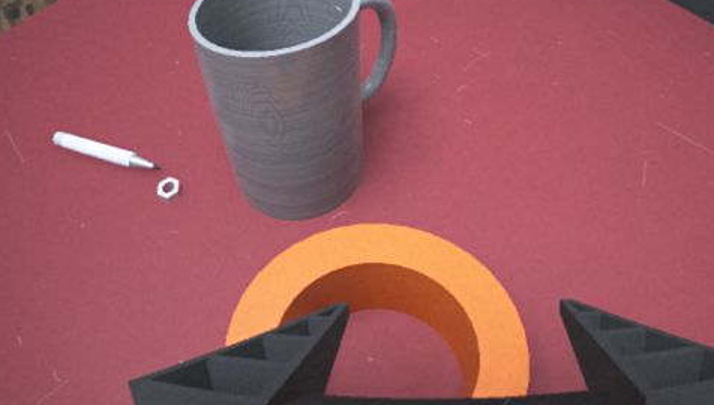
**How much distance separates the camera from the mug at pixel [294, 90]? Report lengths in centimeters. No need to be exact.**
19 centimeters

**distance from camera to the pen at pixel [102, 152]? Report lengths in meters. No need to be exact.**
0.29 meters

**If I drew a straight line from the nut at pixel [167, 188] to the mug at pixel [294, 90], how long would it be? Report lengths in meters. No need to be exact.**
0.13 meters

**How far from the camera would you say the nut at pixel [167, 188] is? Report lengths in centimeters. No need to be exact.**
28 centimeters

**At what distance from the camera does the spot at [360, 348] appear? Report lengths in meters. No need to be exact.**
0.22 meters

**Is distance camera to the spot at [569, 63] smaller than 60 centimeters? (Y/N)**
Y

